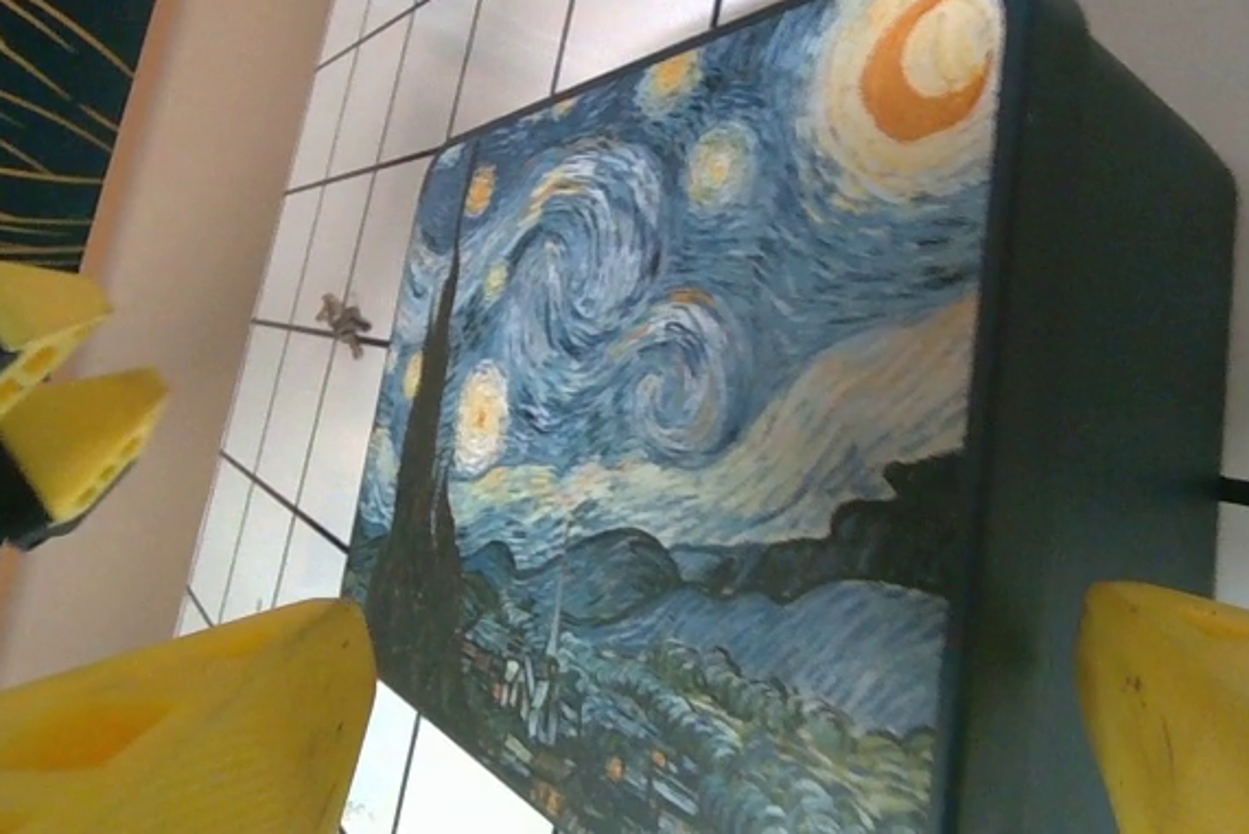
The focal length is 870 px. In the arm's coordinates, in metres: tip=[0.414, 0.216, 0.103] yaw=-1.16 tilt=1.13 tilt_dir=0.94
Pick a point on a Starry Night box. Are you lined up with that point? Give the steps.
Starry Night box: pixel (701, 375)
Going straight down, the gripper lands at: (806, 641)
Error right in the image ≈ -0.014 m
Error up in the image ≈ 0.038 m
Image right, in the arm's axes = (cos(yaw), sin(yaw)) = (cos(-1.16), sin(-1.16)) = (0.399, -0.917)
Image up, in the arm's axes = (-sin(yaw), cos(yaw)) = (0.917, 0.399)
Move = error right × image right + error up × image up = -0.014 × (0.399, -0.917) + 0.038 × (0.917, 0.399) = (0.029, 0.028) m
Goal = tip + move = (0.414, 0.216) + (0.029, 0.028) = (0.443, 0.244) m
Distance to move = √(0.029² + 0.028²) = 0.040 m
Lined up (within 0.02 m)? 0.040 ≥ 0.02, so no
